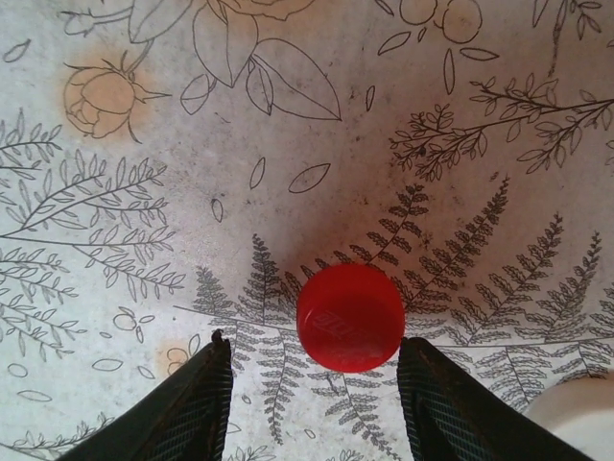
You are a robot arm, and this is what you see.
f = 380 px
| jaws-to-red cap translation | right by 0.009 m, up by 0.009 m, forward by 0.005 m |
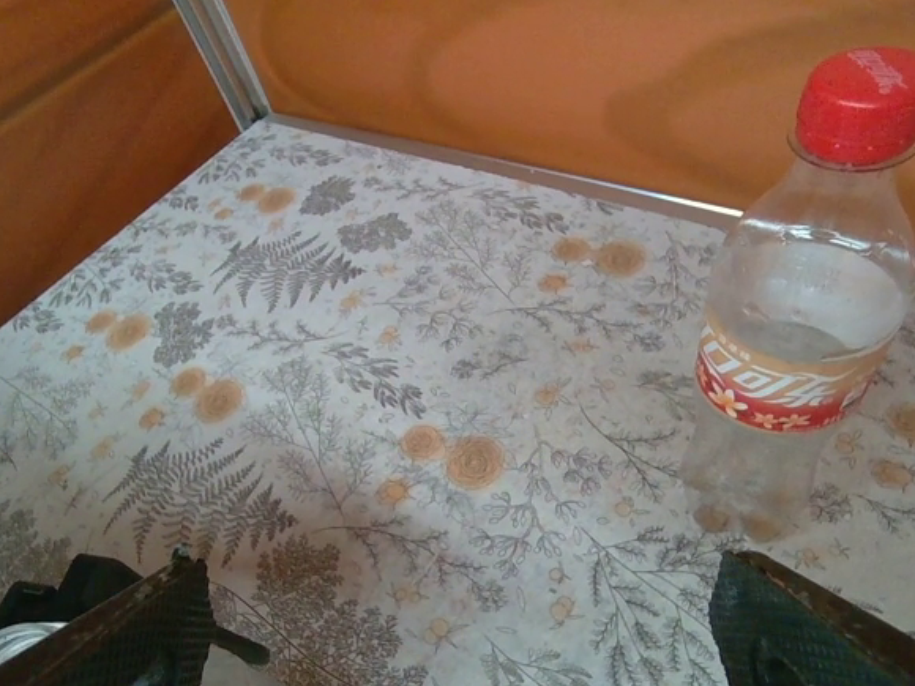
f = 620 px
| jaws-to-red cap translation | right by 0.102 m, up by 0.066 m, forward by 0.098 m |
